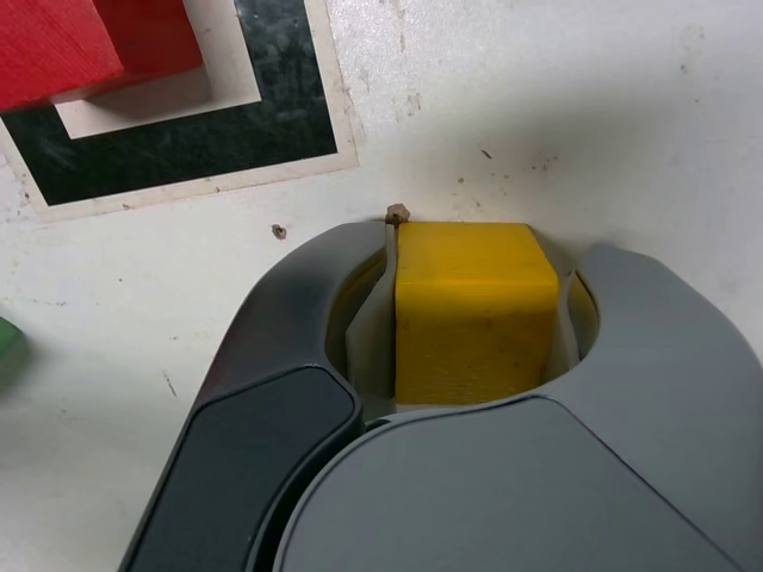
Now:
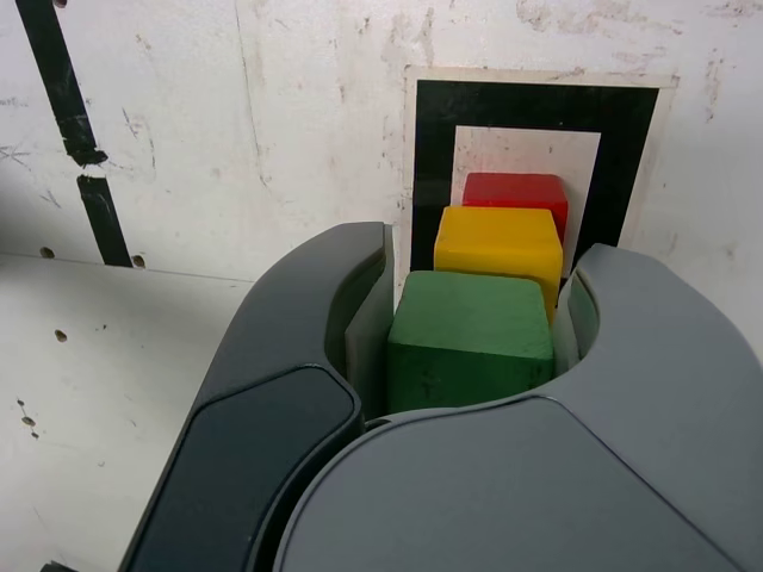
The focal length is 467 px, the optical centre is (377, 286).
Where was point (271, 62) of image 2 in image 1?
out of view
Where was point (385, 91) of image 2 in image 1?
out of view
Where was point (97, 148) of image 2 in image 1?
out of view
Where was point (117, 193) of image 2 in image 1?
out of view
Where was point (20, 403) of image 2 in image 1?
out of view
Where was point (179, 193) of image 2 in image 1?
out of view
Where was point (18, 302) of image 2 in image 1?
out of view
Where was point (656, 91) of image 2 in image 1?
out of view
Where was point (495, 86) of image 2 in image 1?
out of view
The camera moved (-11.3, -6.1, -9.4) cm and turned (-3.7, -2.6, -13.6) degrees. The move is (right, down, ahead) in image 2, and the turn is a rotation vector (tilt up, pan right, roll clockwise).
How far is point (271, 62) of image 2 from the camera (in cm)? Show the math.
Same point in image 1: out of view, so can't triangulate
Depth ≈ 20.5 cm
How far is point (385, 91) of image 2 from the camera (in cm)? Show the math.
Same point in image 1: out of view, so can't triangulate
Depth ≈ 20.1 cm
